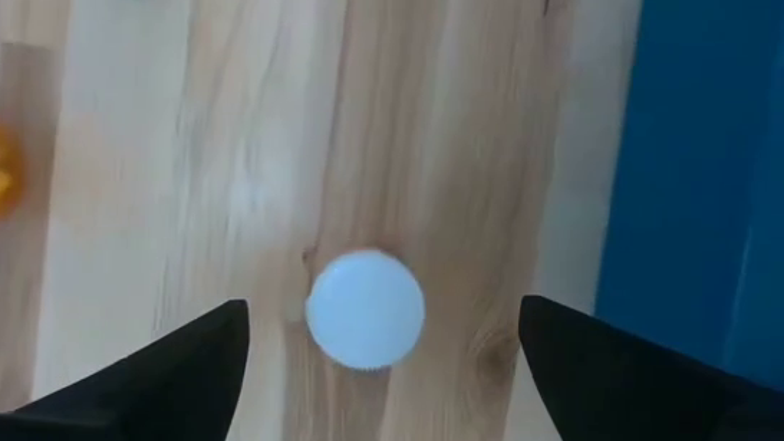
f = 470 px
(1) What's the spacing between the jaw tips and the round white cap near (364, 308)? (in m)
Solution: 0.013 metres
